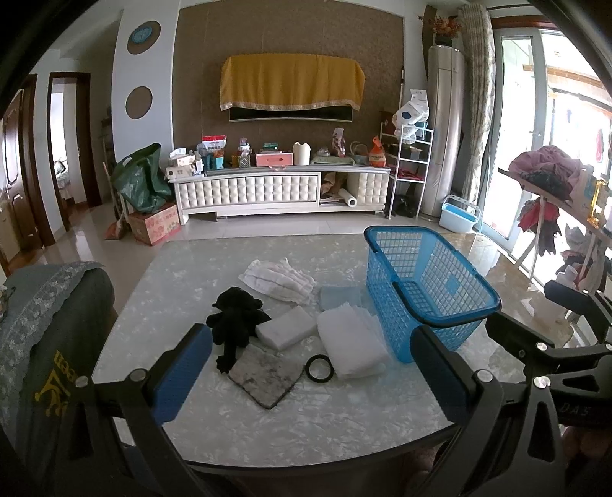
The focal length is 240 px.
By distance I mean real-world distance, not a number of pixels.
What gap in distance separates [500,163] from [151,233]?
300.8 cm

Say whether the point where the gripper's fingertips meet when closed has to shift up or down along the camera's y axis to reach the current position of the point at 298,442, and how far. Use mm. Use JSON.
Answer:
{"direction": "down", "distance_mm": 207}

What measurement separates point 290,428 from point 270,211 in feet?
5.512

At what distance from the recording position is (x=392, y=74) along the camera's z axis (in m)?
1.567

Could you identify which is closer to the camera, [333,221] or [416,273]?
[416,273]

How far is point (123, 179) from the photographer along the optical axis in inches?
43.40

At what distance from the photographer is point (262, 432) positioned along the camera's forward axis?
241 millimetres

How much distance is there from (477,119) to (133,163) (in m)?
2.785

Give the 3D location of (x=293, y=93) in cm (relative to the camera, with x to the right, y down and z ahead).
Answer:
(-12.7, -131.3, 155.9)

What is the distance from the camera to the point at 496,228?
1.701 meters

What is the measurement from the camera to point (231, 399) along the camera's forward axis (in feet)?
0.915

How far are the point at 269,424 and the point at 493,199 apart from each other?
244.9 cm

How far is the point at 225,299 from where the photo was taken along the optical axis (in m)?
0.390

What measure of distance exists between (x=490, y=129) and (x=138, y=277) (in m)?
3.043

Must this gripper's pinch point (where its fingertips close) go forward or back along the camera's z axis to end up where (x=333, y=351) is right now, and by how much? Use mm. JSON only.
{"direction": "forward", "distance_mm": 206}

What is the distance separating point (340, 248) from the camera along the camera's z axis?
2.127 feet

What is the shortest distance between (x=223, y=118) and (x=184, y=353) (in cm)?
206.3

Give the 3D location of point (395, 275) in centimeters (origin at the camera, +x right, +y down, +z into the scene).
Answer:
(12.9, 2.9, 33.5)

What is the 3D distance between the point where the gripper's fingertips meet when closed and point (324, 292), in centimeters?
35.7

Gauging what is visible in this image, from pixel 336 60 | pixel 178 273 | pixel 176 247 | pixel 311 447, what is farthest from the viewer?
pixel 336 60

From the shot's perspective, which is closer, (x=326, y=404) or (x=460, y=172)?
(x=326, y=404)

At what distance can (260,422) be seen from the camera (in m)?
0.254

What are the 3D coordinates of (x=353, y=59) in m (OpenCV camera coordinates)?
(0.372, -1.662, 1.443)

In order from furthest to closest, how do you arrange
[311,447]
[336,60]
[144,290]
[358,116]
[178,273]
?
[358,116] → [336,60] → [178,273] → [144,290] → [311,447]

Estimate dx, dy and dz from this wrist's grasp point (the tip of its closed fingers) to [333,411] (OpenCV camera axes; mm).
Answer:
(34, 182, 142)

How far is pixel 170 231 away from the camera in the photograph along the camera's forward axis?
5.115 ft
